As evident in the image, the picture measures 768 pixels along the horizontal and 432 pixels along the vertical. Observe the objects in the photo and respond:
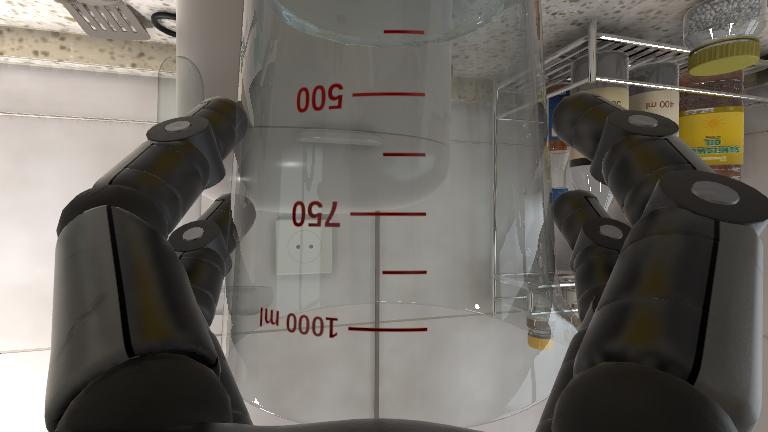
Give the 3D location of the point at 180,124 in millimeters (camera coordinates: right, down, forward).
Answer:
(-56, -25, 104)

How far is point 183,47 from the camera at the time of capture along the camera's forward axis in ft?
0.926

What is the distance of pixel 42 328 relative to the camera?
1.611ft

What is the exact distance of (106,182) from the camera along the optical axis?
81 millimetres

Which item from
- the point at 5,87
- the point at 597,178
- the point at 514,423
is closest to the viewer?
the point at 597,178

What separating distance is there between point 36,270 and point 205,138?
0.562 meters

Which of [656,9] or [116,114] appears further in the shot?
[116,114]

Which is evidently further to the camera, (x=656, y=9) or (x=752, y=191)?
(x=656, y=9)

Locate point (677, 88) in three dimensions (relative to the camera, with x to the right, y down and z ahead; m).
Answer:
(0.364, -0.158, 0.472)

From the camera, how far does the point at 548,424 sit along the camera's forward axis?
77mm

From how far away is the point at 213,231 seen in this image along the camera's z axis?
0.413 ft

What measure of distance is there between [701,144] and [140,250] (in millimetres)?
673

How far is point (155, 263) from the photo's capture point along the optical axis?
62 millimetres

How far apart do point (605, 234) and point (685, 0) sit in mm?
446

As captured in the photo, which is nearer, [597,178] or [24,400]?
[597,178]

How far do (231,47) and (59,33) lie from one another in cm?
39.5

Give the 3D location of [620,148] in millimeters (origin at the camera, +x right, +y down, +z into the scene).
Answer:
(58, -16, 93)

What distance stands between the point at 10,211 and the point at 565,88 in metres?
0.715

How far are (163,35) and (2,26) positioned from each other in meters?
0.182

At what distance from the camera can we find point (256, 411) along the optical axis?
0.566 meters

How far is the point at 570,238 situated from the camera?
0.424 ft

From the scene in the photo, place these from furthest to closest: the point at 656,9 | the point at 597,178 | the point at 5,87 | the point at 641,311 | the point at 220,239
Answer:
the point at 5,87
the point at 656,9
the point at 220,239
the point at 597,178
the point at 641,311

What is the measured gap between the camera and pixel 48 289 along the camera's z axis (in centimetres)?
49.2
